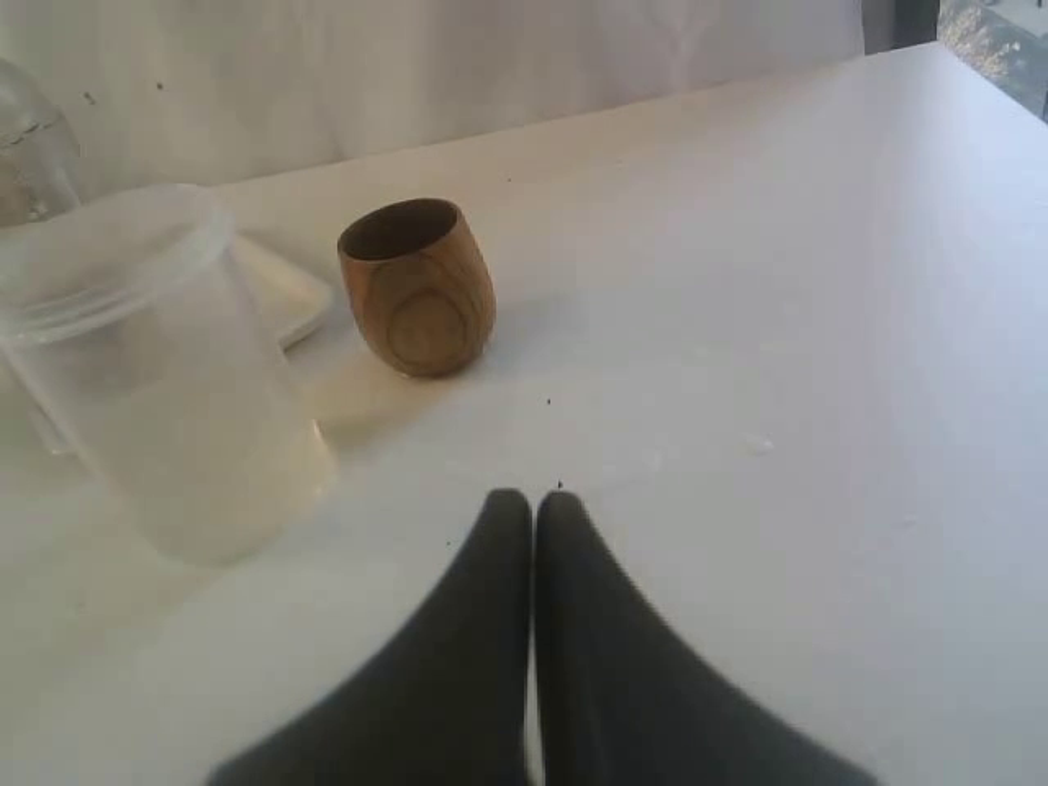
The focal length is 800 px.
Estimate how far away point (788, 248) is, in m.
0.499
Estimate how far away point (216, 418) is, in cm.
35.5
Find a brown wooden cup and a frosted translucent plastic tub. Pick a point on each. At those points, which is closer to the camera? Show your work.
Brown wooden cup: pixel (415, 287), depth ≈ 42.4 cm
Frosted translucent plastic tub: pixel (156, 370), depth ≈ 32.8 cm
Comparison: 32.8 < 42.4
Closer: frosted translucent plastic tub
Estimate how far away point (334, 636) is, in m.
0.335
